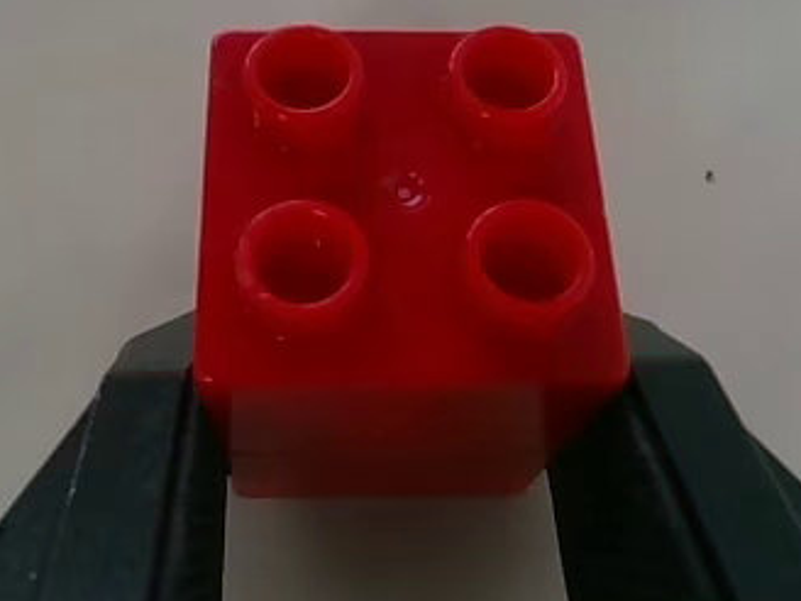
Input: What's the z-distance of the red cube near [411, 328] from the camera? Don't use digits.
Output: Seven centimetres
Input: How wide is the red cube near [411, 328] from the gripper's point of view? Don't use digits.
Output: Three centimetres
